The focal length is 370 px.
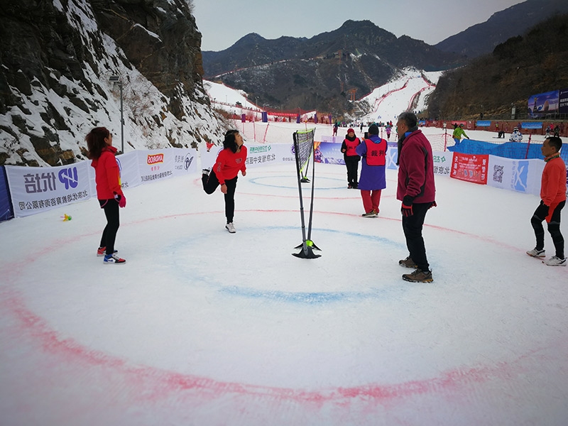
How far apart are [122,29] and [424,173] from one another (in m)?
24.6

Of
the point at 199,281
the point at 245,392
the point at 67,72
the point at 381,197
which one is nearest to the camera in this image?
the point at 245,392

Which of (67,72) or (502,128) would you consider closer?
(67,72)

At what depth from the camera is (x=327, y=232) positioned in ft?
22.5

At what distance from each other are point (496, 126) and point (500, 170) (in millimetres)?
31664

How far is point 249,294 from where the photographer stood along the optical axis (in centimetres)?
407

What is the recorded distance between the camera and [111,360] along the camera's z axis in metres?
2.82

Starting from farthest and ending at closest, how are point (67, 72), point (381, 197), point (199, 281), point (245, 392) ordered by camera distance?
point (67, 72), point (381, 197), point (199, 281), point (245, 392)

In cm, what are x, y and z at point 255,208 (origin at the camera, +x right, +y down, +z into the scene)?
(-70, -11, 895)

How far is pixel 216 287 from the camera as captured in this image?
4.25 m

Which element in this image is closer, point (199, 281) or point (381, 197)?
point (199, 281)

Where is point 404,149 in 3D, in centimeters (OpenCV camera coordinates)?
(140, -74, 430)

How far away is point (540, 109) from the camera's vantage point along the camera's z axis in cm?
4106

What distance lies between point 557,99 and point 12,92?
4640 cm

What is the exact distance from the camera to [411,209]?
4.36 m

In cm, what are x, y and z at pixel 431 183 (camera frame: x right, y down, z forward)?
(172, -34, 432)

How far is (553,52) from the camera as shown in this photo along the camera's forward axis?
55938 mm

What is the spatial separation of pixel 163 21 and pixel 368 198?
23.9 metres

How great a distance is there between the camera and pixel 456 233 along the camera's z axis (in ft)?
22.4

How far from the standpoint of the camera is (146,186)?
41.8 feet

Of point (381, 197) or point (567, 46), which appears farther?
point (567, 46)

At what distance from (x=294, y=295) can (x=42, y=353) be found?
2334mm

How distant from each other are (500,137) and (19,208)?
121ft
